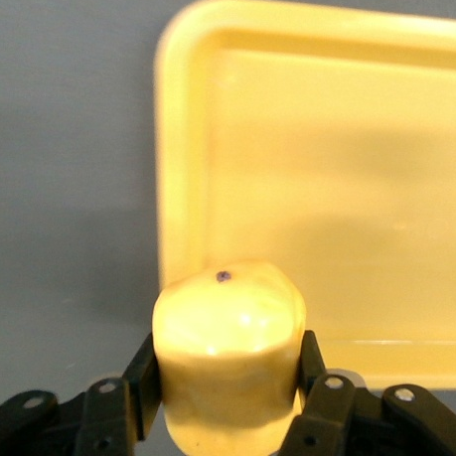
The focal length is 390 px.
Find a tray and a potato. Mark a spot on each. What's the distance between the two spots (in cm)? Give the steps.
Tray: at (372, 169), depth ~ 26.3 cm
Potato: at (229, 342), depth ~ 12.9 cm
Difference across the image ~ 11.6 cm
Depth difference = 26.3 - 12.9 = 13.4 cm
Straight-line distance = sqrt(difference across the image**2 + depth difference**2) = sqrt(11.6**2 + 13.4**2) = 17.7 cm
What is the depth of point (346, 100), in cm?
24.3
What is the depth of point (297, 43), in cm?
21.5
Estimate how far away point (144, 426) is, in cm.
12.5
